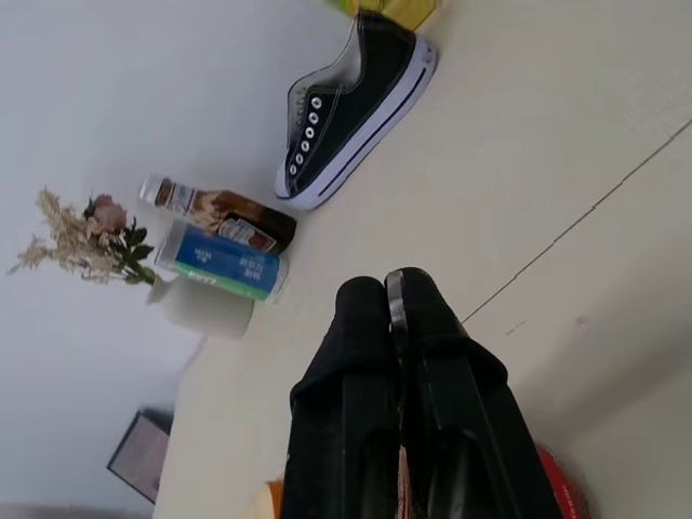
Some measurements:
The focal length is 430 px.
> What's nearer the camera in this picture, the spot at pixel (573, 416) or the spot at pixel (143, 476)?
The spot at pixel (573, 416)
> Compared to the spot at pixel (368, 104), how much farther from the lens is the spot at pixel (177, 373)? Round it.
Around 20 in
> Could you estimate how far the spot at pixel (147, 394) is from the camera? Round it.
Around 37 in
